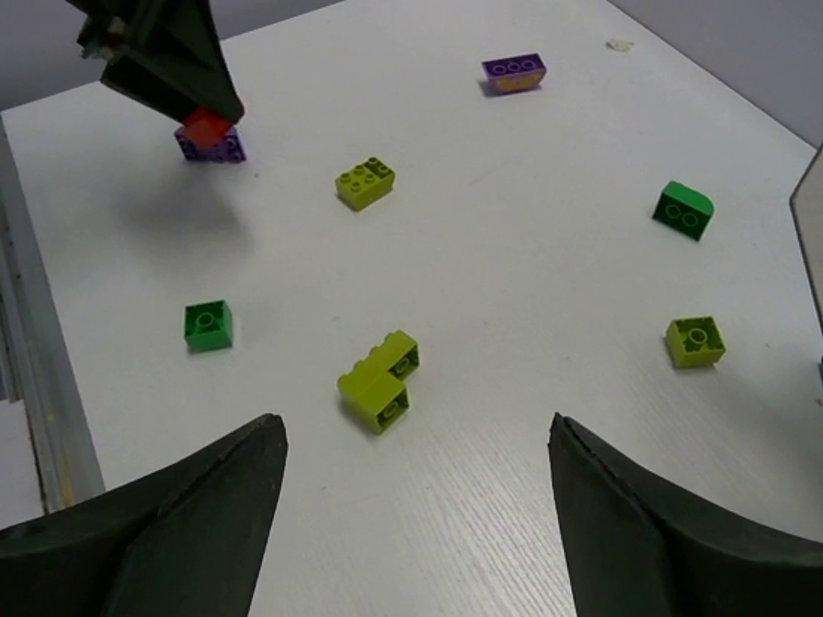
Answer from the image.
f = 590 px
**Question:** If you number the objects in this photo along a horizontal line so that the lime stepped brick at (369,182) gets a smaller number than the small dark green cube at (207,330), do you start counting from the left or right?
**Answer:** right

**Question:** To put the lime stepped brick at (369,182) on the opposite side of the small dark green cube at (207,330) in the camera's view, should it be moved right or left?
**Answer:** left

